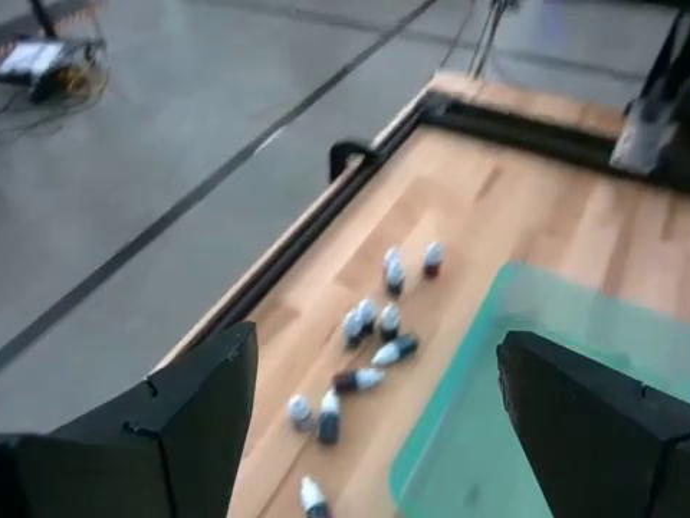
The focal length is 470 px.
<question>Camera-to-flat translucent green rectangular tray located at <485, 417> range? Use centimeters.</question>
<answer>~41.7 centimetres</answer>
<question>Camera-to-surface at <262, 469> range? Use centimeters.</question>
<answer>~39.6 centimetres</answer>
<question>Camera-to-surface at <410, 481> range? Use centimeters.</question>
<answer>~38.4 centimetres</answer>
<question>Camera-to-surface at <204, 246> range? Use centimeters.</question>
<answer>~178.0 centimetres</answer>
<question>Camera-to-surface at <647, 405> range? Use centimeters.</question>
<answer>~6.8 centimetres</answer>
